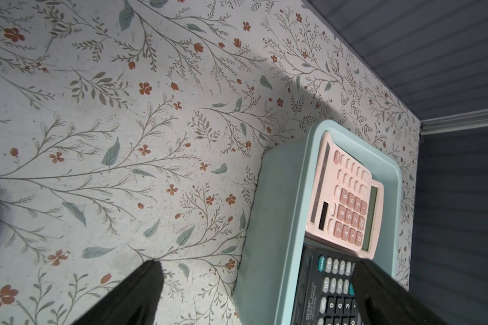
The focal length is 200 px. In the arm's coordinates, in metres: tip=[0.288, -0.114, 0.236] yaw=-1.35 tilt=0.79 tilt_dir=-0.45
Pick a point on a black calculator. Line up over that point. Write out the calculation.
Black calculator: pixel (326, 313)
Going straight down, the gripper lands at: (169, 212)
Offset right in the picture ≈ 0.163 m
Offset up in the picture ≈ -0.113 m
Picture right, in the arm's axes = (cos(yaw), sin(yaw)) = (cos(-1.35), sin(-1.35)) = (0.219, -0.976)
Picture up, in the arm's axes = (-sin(yaw), cos(yaw)) = (0.976, 0.219)
Move = offset right × picture right + offset up × picture up = 0.163 × (0.219, -0.976) + (-0.113) × (0.976, 0.219) = (-0.075, -0.184) m
New position = tip + move = (0.288, -0.114) + (-0.075, -0.184) = (0.213, -0.298) m
Length of the move = √((-0.075)² + (-0.184)²) = 0.199 m
Lined up before moving (within 0.02 m)? 0.199 ≥ 0.02, so no
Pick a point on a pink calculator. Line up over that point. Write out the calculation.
Pink calculator: pixel (346, 211)
Going straight down, the gripper lands at: (169, 212)
Offset right in the picture ≈ 0.207 m
Offset up in the picture ≈ 0.001 m
Picture right, in the arm's axes = (cos(yaw), sin(yaw)) = (cos(-1.35), sin(-1.35)) = (0.219, -0.976)
Picture up, in the arm's axes = (-sin(yaw), cos(yaw)) = (0.976, 0.219)
Move = offset right × picture right + offset up × picture up = 0.207 × (0.219, -0.976) + 0.001 × (0.976, 0.219) = (0.046, -0.202) m
New position = tip + move = (0.288, -0.114) + (0.046, -0.202) = (0.334, -0.316) m
Length of the move = √(0.046² + (-0.202)²) = 0.207 m
Lined up before moving (within 0.02 m)? 0.207 ≥ 0.02, so no
